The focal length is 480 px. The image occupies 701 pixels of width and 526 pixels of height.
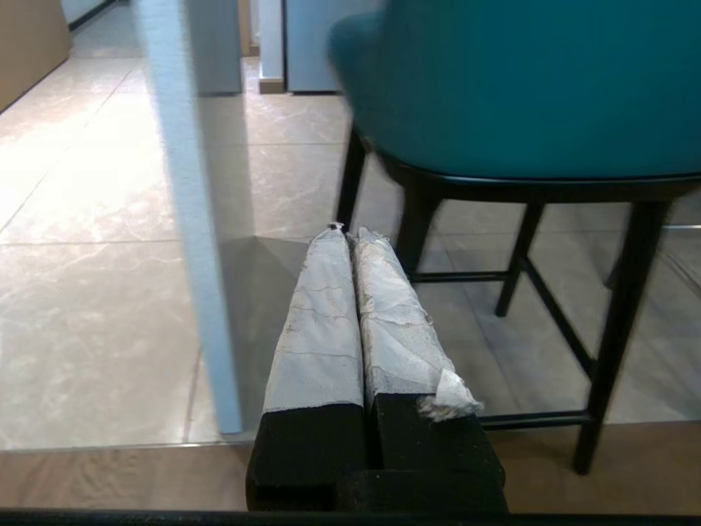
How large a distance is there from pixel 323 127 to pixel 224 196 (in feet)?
4.317

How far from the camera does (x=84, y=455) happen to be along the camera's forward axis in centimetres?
75.6

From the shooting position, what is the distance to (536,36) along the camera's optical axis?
0.348m

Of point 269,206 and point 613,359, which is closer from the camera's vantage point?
point 613,359

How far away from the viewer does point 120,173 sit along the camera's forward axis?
150.9cm

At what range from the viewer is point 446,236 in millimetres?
1353

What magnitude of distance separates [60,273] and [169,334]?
379 mm

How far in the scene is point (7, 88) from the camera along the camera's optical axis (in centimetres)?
191.3

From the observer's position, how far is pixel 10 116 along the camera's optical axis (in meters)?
1.835

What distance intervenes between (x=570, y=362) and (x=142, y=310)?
93.4cm

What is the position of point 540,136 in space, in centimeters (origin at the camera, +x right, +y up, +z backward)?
(15.6, 10.5, -40.8)

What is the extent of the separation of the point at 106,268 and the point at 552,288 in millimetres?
1113

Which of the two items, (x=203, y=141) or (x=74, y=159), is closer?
(x=203, y=141)

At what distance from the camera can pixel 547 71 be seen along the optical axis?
367 millimetres

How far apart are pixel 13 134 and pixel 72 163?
1.330 ft

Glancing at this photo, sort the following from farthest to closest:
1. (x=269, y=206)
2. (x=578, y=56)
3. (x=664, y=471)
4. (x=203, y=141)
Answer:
1. (x=269, y=206)
2. (x=664, y=471)
3. (x=203, y=141)
4. (x=578, y=56)

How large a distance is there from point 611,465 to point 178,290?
3.079ft

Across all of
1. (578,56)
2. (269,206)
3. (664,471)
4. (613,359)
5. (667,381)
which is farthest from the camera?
(269,206)

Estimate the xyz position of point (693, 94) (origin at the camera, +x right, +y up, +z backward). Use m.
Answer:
(0.267, 0.132, -0.396)

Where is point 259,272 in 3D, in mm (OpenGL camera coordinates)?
(-230, -23, -1170)

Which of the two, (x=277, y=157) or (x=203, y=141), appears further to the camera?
(x=277, y=157)

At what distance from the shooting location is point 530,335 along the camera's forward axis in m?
1.072

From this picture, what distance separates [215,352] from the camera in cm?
68.0
